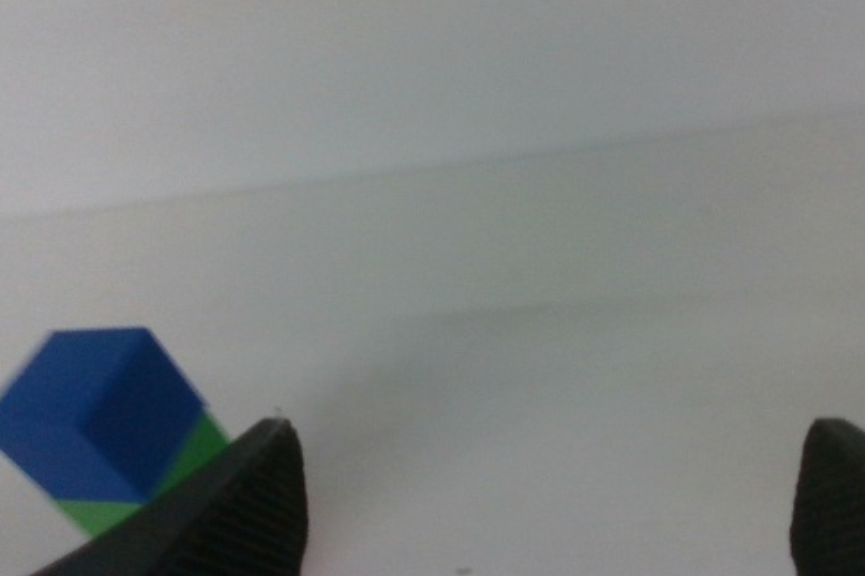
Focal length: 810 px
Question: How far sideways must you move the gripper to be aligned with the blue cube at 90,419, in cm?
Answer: Left 15.5 cm.

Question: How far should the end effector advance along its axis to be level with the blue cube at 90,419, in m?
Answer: 0.152 m.

